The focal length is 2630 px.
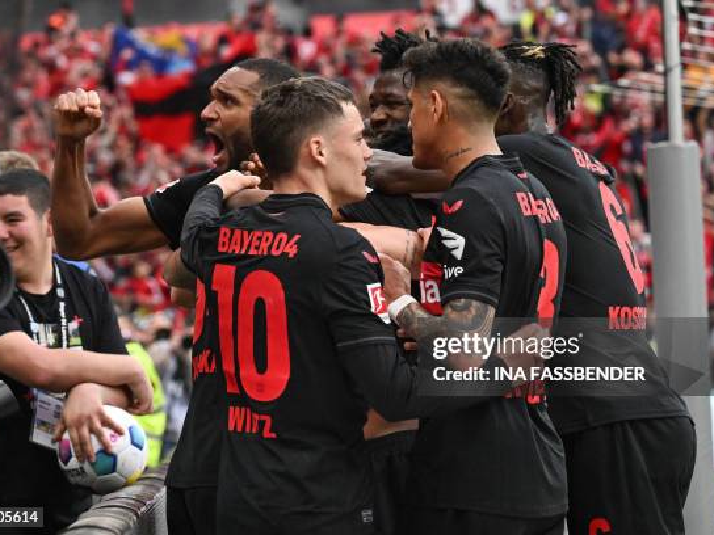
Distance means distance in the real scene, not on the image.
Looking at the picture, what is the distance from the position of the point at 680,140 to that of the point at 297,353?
4614 mm

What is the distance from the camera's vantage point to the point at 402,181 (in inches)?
323

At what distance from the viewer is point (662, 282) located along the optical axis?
36.2 feet

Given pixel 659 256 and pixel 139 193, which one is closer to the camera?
pixel 659 256

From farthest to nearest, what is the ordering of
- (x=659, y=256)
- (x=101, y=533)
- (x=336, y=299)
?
(x=659, y=256), (x=101, y=533), (x=336, y=299)

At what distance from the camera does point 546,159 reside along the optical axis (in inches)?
334

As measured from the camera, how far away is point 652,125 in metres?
33.5

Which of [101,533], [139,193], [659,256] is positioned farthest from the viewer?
[139,193]

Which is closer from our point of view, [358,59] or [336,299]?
[336,299]

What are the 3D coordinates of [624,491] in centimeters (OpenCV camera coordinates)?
(85, 71, 835)

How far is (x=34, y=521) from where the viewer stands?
9339mm

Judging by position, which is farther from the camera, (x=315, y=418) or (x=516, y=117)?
(x=516, y=117)

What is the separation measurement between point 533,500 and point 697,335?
12.2 ft

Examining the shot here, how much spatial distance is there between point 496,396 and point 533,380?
0.75 ft

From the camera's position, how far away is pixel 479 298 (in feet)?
22.4

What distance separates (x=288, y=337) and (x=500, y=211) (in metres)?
0.66

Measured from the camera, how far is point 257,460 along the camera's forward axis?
688 centimetres

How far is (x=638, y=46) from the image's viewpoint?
3646 cm

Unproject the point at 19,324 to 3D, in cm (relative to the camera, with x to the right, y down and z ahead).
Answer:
(-121, 20, 940)

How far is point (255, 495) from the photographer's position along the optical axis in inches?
269

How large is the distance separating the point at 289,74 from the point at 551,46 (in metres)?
0.90

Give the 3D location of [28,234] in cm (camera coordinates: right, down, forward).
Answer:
(-124, -13, 990)

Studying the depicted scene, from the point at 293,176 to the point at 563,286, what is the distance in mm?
1487
